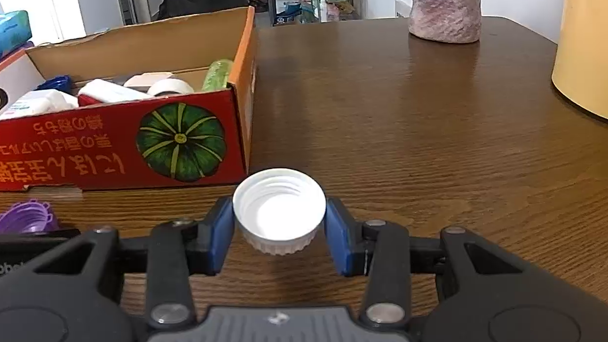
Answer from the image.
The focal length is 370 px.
Looking at the white cap at pixel column 279, row 205, how wide is it in centimetres? Roughly is fine.
Approximately 4 centimetres.
camera to the white cap at pixel column 279, row 205 distance pls
I need it in centimetres. Roughly is fine.
Approximately 15 centimetres.
